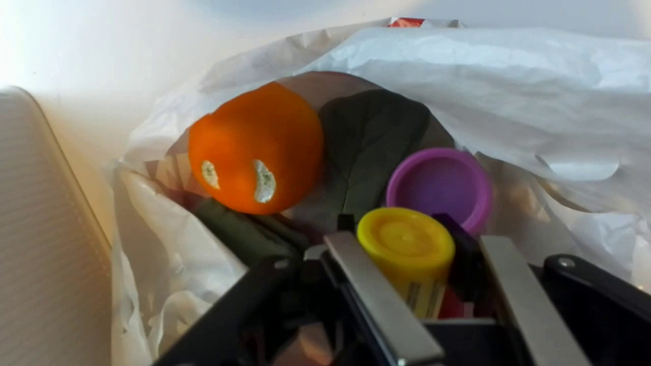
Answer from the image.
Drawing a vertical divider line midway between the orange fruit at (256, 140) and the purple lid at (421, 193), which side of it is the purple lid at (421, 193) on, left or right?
Right
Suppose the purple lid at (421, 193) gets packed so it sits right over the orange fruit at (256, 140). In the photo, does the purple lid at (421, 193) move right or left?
Left
